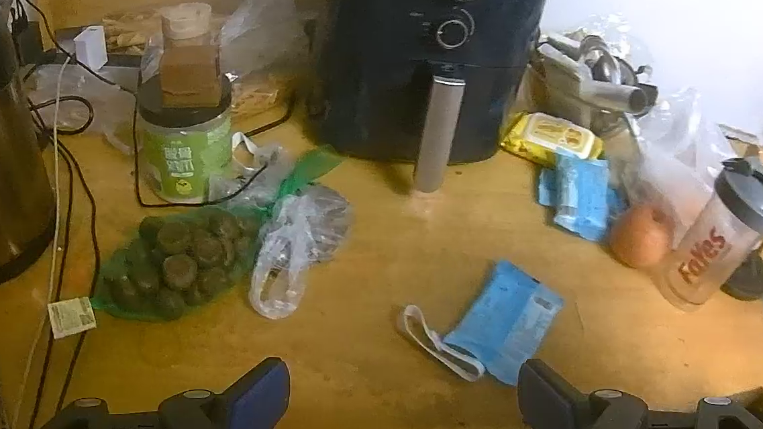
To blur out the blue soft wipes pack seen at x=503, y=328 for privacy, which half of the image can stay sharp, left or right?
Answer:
left
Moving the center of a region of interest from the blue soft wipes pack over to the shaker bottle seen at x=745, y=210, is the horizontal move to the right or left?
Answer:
right
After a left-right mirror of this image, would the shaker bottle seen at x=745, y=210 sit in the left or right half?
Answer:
left
